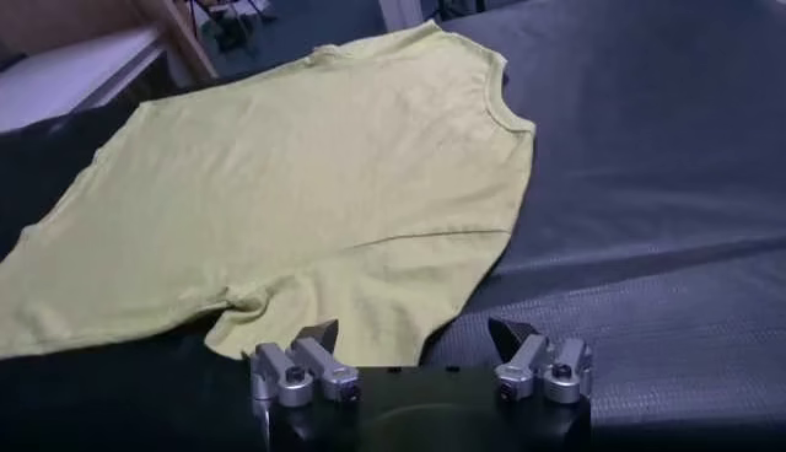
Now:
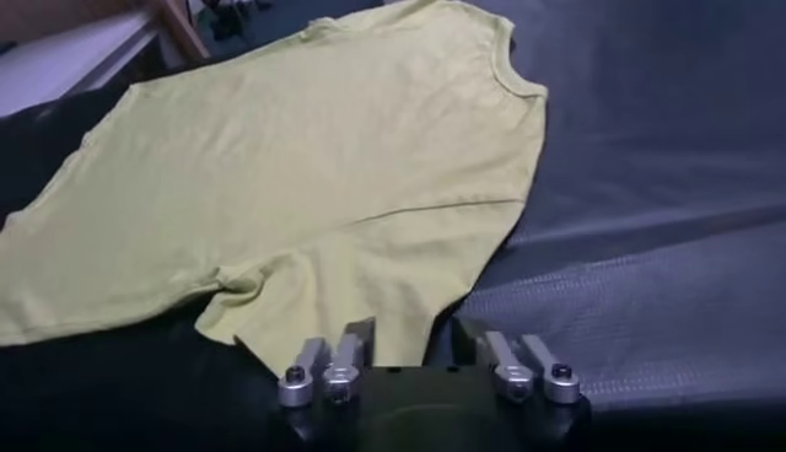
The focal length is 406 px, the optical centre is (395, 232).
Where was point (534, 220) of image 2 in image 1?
[519, 249]
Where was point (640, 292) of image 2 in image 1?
[612, 320]
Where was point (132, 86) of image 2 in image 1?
[142, 104]
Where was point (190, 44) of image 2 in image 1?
[198, 61]
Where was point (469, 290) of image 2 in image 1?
[457, 314]
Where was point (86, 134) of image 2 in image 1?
[98, 150]
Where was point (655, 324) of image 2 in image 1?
[623, 350]
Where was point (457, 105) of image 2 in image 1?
[452, 136]
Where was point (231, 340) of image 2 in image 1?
[238, 356]
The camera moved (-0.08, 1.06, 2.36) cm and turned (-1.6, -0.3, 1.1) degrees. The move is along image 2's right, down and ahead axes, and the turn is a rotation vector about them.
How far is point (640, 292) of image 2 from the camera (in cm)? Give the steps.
Match in image 1: (612, 320)
Lens distortion: small
Corrected for the turn = (612, 320) rotated by (1.6, 0.3, -1.1) degrees = (615, 304)
Parallax in x = 615 - 640 = -25 px
Pixels from centre = 615 - 395 = 220 px
Depth = (focal length × move right - pixels from centre × move ahead) / parallax = (406 × (-0.08) - 220 × 2.36) / (-25) = (-32.48 - 519.2) / (-25) = -551.68 / (-25) = 22.1 cm
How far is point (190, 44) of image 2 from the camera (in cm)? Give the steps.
Match in image 1: (198, 61)
Lens distortion: small
Corrected for the turn = (198, 61) rotated by (1.6, 0.3, -1.1) degrees = (195, 52)
Parallax in y = 52 - 44 = 8 px, too small to triangulate
Depth by eye ≈ 121.2 cm
